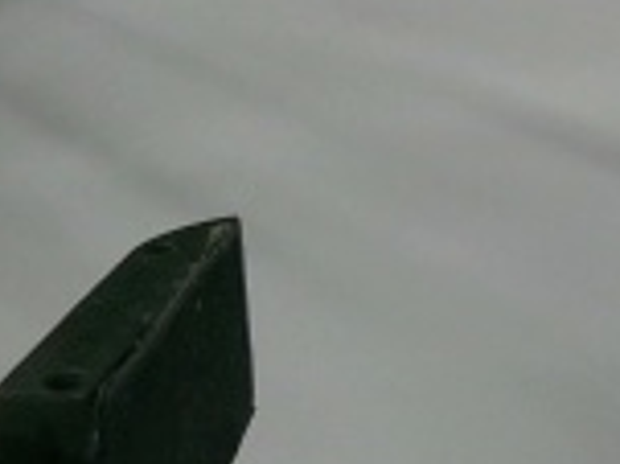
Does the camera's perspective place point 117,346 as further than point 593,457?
No

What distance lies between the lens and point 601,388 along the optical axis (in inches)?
7.94

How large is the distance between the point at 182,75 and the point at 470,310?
0.156 m

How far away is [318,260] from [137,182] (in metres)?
0.075

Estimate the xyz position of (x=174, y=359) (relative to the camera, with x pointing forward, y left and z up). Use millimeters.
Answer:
(84, 12, -11)

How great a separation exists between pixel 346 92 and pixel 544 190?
8.3cm

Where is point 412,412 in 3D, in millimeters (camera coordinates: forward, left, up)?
(212, -25, -43)

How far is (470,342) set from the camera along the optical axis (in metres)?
0.221

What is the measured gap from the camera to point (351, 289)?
0.243 meters

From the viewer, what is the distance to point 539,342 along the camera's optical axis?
0.704 ft

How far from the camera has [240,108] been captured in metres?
0.311

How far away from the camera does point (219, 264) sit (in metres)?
0.096

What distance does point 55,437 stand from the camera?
72 millimetres

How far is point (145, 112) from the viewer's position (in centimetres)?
32.3

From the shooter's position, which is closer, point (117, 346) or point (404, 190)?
point (117, 346)

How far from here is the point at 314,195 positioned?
27.2cm

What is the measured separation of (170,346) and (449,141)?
0.658ft

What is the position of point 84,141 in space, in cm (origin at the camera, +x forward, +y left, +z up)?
(32.1, 7.4, 3.1)

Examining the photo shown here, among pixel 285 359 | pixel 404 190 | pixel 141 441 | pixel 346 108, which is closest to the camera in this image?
pixel 141 441

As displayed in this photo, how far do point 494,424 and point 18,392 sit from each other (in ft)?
0.492

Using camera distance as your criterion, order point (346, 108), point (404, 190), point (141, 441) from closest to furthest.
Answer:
point (141, 441), point (404, 190), point (346, 108)

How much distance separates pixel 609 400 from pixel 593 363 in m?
0.011
